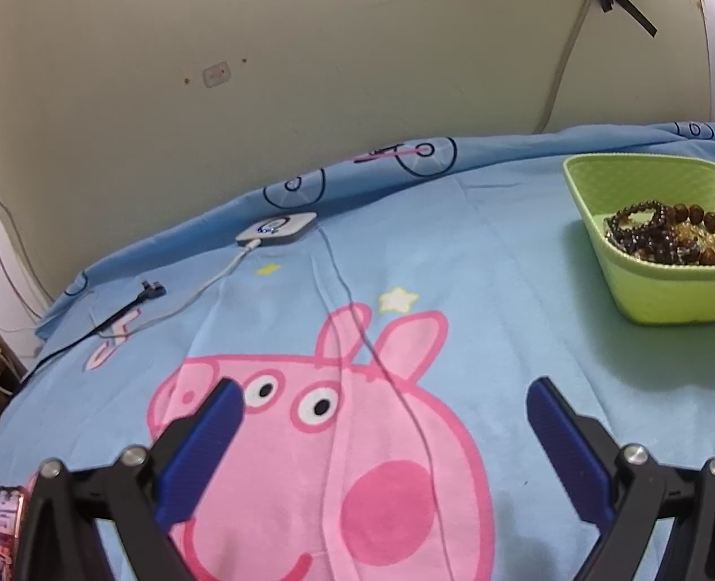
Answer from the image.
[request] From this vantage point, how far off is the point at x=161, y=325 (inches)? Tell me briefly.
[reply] Roughly 12.2 inches.
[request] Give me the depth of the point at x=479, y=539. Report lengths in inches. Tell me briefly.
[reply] Estimated at 4.1 inches.
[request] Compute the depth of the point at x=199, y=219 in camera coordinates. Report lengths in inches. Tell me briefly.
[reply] Roughly 16.4 inches from the viewpoint.
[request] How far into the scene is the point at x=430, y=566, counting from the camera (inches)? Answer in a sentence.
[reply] The depth is 3.9 inches.
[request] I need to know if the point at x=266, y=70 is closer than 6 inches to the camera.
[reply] No
